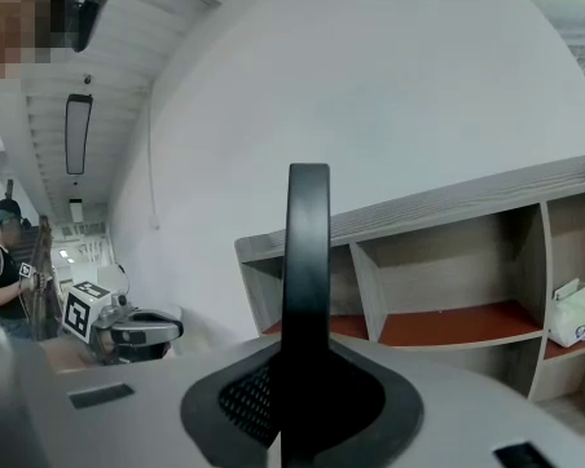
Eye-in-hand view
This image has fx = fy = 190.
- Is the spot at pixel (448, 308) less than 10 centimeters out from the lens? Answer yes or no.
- No.
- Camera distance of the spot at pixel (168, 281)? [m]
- Roughly 1.219 meters.
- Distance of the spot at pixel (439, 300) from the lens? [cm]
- Roughly 34.8 centimeters.
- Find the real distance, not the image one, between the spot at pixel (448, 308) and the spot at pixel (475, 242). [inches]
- Roughly 6.2 inches.
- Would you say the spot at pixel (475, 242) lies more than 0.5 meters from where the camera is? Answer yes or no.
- No.
